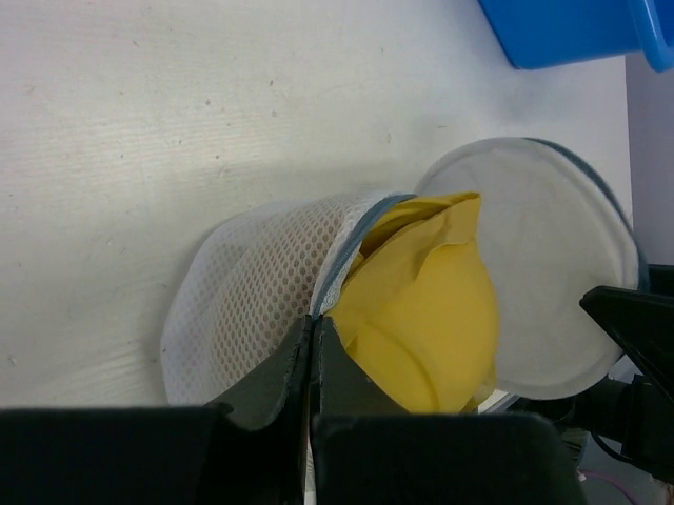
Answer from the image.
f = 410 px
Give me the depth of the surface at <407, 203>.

Close to 7 in.

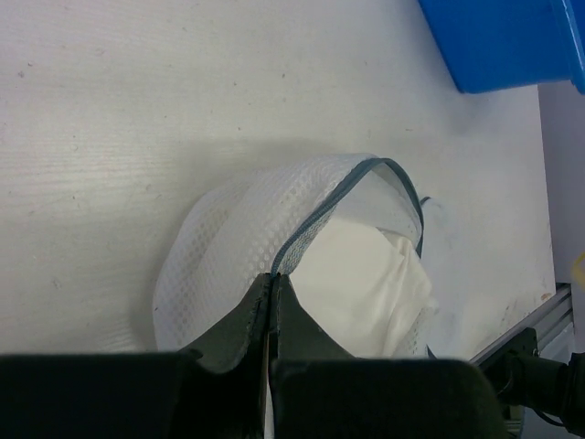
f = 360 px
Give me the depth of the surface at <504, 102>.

Close to 20 in.

